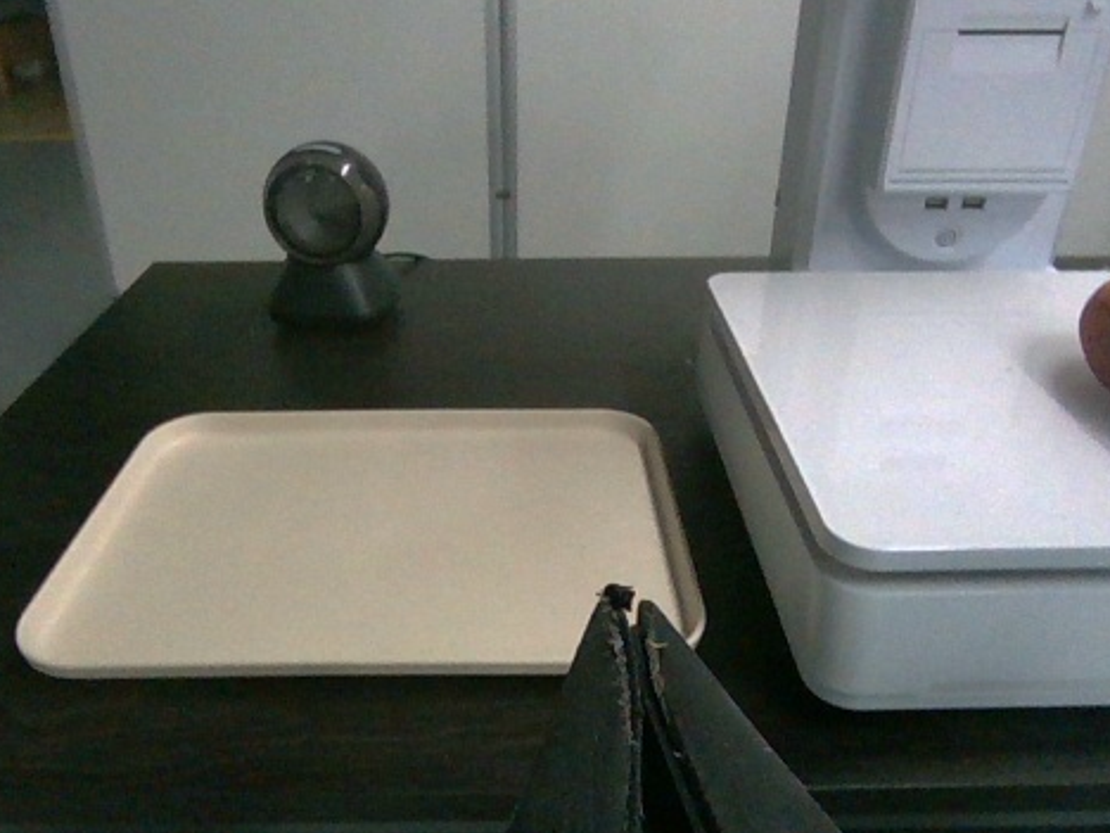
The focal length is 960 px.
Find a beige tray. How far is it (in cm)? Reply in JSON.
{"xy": [437, 542], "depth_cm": 48.2}
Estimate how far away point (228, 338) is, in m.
0.711
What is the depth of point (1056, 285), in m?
0.556
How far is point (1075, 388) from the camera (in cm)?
44.1
